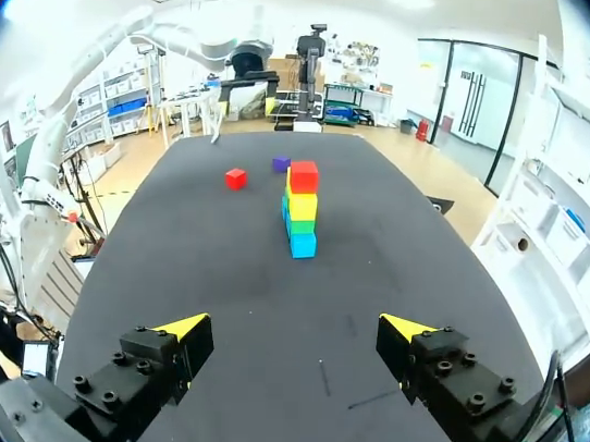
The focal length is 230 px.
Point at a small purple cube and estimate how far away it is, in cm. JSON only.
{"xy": [280, 163], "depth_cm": 49.8}
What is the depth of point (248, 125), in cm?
331.2
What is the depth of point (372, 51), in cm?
315.7
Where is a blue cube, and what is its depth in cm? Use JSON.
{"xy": [304, 244], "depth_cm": 30.5}
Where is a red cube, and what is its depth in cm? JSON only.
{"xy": [304, 180], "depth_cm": 26.1}
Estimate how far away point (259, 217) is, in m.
0.377
